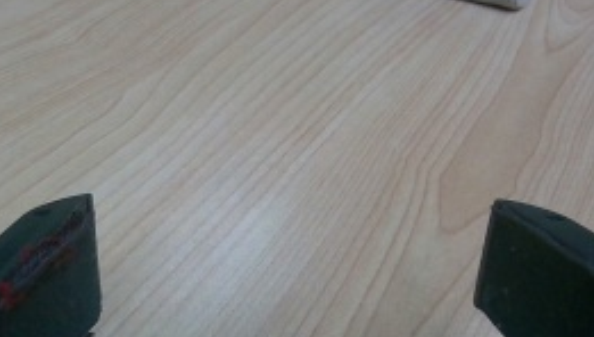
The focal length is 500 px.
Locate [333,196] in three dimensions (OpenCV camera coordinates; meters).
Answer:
(0.011, 0.010, 0.164)

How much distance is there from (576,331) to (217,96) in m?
0.152

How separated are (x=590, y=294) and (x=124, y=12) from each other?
231 millimetres

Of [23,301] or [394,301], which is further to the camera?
[394,301]

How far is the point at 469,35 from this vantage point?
0.246 m

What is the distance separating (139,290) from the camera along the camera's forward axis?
13.2 cm

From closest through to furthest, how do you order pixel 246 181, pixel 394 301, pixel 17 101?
pixel 394 301 < pixel 246 181 < pixel 17 101

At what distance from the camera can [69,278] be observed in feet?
0.254

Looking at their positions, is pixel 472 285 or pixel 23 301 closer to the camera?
pixel 23 301

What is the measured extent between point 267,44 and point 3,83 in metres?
0.114

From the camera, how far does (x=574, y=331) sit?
7.7 cm

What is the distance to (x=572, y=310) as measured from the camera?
0.078 metres

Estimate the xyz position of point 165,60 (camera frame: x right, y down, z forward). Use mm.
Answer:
(-58, -47, 215)

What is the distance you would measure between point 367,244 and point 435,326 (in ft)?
0.101

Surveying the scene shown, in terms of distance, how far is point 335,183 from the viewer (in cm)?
16.9

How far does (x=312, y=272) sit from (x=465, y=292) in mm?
43

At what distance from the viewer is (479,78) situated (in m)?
0.221

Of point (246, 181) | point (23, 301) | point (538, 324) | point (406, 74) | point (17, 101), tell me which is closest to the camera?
point (23, 301)

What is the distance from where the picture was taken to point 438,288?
14.2cm

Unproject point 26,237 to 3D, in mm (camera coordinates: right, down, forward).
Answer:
(-43, 11, 73)

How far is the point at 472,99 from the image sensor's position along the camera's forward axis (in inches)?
8.25

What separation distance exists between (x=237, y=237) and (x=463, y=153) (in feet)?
0.292
